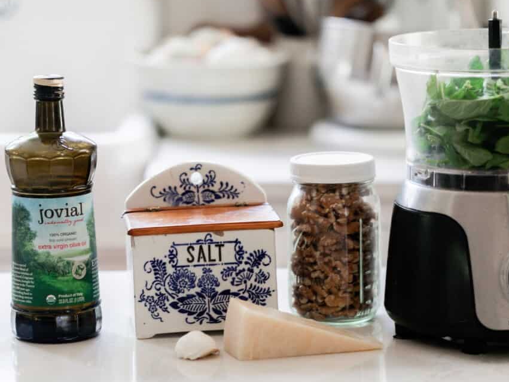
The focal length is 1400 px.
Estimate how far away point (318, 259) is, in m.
1.436
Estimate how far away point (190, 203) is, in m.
1.516
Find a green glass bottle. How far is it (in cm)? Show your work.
Position in the image: (52, 226)
Opposite edges: (47, 75), (56, 342)
Span in the image = √((56 − 47)² + (342 − 75)²) = 267 px
Physical span ≈ 26.8 cm
Depth = focal length × physical span ÷ span in the image = 1400 × 26.8 ÷ 267 = 140.5 cm
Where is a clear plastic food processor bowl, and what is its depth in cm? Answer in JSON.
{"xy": [487, 102], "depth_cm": 134.8}
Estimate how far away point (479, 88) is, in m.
1.365
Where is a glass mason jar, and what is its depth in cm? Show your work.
Position in the image: (334, 238)
Opposite edges: (331, 152), (336, 323)
Span in the image = √((336 − 331)² + (323 − 152)²) = 171 px
Physical span ≈ 17.6 cm
Depth = focal length × physical span ÷ span in the image = 1400 × 17.6 ÷ 171 = 144.1 cm
